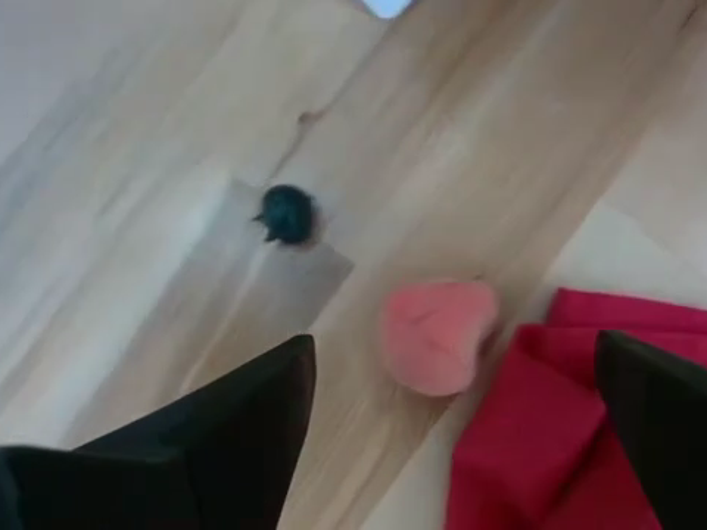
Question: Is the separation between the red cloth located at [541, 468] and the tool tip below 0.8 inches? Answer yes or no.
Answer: No

